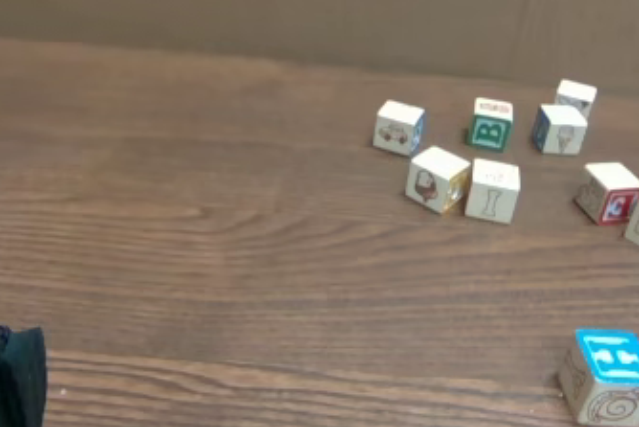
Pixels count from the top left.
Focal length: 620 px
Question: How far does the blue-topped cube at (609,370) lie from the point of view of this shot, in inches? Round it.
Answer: 11

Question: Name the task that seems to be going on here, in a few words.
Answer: Possibly picking up or sorting toy blocks.

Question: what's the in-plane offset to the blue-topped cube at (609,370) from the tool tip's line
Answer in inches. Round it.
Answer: right by 5, then down by 6

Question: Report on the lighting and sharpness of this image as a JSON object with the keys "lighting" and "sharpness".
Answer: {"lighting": "soft and fairly even", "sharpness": "slightly blurry"}

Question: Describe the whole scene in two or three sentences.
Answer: Several small wooden toy blocks with printed letters and pictures lie on a brown wood-grain surface, mostly toward the right side. Most show pale faces, while some have green, blue, red or yellow details. A dark object, probably part of the gripper, pokes in at the lower left corner.

